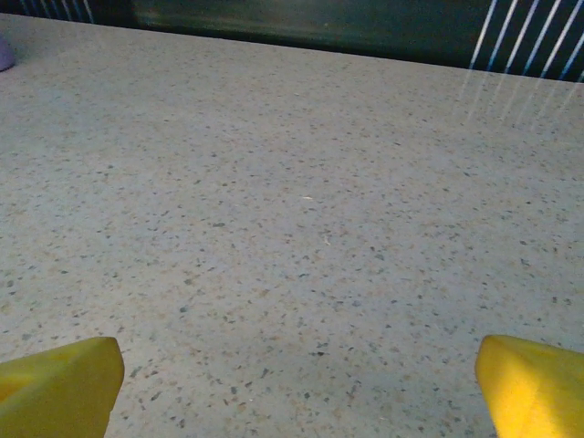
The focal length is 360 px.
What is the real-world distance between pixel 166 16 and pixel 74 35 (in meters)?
0.12

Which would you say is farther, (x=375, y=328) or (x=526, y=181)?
(x=526, y=181)

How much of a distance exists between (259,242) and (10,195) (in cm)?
18.2

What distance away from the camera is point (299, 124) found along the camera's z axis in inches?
12.03

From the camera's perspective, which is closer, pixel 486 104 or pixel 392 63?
pixel 486 104

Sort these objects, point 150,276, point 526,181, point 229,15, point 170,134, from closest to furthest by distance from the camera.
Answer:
point 150,276
point 526,181
point 170,134
point 229,15

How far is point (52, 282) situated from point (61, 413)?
0.15 m

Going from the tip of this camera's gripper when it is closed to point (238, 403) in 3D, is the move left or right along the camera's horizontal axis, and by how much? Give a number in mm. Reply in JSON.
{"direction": "left", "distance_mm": 25}

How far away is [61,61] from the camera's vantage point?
0.40m

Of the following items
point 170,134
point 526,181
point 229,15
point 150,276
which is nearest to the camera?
point 150,276

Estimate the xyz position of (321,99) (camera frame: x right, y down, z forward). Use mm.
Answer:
(27, -115, 335)

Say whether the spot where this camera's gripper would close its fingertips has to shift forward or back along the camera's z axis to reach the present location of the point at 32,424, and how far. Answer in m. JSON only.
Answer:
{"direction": "back", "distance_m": 0.029}

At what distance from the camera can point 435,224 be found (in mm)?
228

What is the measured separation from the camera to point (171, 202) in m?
0.24

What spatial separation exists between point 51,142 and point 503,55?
0.45m

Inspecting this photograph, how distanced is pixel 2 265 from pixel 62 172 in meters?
0.09

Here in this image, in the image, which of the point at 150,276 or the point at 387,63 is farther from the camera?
the point at 387,63

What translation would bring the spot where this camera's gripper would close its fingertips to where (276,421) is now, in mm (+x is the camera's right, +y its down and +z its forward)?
(-8, 50, 59)

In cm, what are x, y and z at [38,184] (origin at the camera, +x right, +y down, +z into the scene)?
(-18.3, -2.7, 25.5)

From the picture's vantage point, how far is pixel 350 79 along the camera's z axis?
36.1cm

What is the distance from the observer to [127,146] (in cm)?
28.5

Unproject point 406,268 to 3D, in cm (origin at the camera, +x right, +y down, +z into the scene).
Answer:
(6.5, 2.6, 20.5)

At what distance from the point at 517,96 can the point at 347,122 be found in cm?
17.4

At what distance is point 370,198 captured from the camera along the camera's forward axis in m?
0.24

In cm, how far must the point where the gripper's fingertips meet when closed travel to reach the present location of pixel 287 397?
7.8

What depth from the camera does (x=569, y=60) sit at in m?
0.36

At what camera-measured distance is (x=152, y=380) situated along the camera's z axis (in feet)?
0.53
